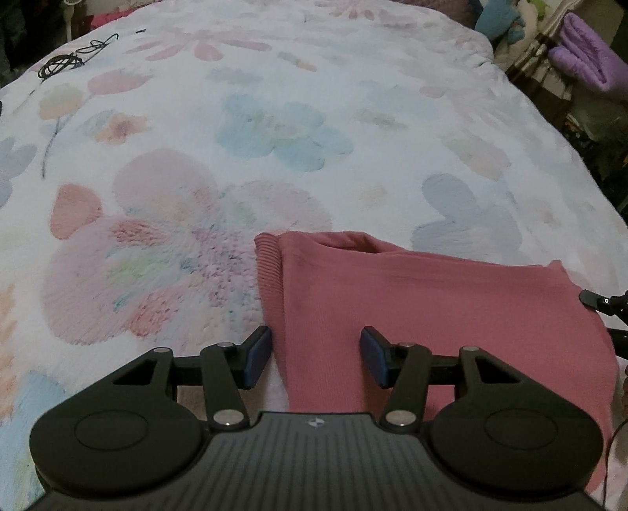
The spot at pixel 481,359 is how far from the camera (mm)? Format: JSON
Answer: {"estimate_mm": 86}
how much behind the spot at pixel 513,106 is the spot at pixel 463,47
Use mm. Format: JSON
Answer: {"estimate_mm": 247}
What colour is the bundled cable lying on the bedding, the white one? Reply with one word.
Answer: Black
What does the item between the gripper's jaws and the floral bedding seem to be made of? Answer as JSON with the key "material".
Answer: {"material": "fabric"}
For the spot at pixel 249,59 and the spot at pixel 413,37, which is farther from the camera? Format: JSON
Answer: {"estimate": "spot at pixel 413,37"}
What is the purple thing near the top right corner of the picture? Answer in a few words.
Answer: A folded or rolled purple cloth
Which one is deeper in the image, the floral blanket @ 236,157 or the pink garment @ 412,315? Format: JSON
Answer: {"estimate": "floral blanket"}
